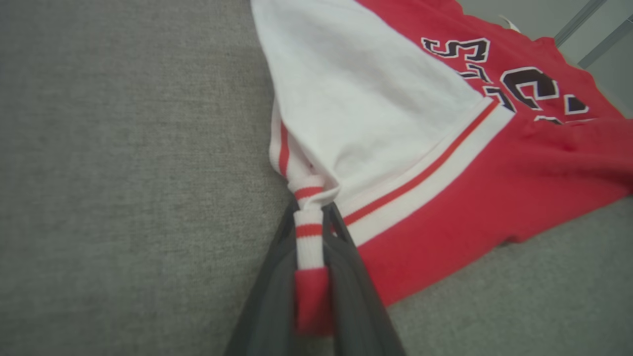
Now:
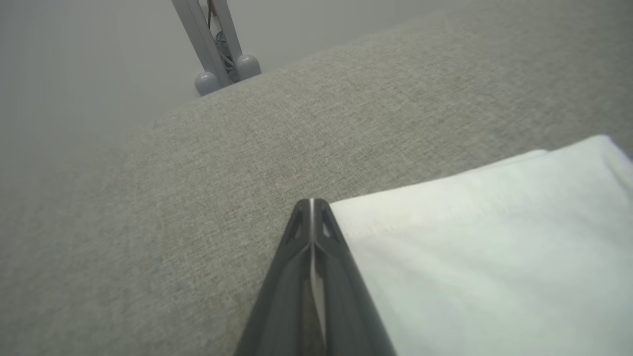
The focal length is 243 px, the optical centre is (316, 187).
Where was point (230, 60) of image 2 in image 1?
out of view
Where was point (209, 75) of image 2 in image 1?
out of view
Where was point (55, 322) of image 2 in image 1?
out of view
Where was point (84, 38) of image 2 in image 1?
out of view
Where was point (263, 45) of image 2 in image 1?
out of view
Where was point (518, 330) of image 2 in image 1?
out of view
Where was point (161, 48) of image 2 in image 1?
out of view
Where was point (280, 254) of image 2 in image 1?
on the gripper
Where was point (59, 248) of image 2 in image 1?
out of view
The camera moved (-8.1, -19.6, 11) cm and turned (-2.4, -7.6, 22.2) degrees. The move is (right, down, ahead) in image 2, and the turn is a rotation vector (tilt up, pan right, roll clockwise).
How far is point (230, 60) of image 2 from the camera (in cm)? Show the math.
Same point in image 1: out of view, so can't triangulate
Depth ≈ 40.4 cm
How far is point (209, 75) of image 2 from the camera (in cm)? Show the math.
Same point in image 1: out of view, so can't triangulate
Depth ≈ 39.1 cm
